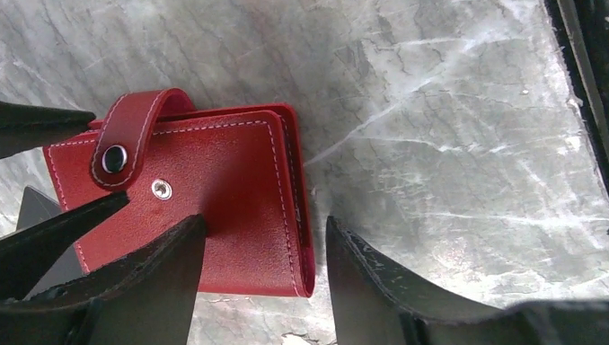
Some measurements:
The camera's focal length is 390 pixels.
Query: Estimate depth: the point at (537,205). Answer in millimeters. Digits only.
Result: 133
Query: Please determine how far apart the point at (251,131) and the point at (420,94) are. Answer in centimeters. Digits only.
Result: 5.8
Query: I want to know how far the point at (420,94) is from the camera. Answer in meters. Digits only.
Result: 0.132
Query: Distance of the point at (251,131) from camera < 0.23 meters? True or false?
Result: true
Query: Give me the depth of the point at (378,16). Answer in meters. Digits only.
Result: 0.128
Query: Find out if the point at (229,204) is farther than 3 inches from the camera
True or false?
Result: true
